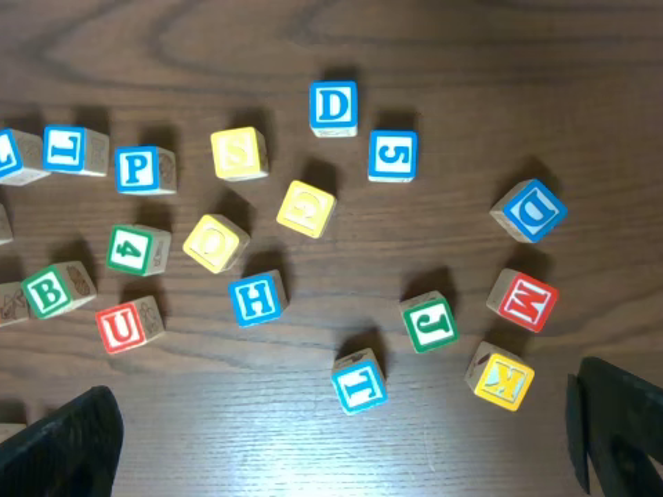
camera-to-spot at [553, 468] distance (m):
0.319
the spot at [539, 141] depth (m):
0.309
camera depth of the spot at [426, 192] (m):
0.316
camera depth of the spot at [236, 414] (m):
0.336
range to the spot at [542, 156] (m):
0.309
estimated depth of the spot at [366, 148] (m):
0.318
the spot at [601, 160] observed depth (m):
0.306
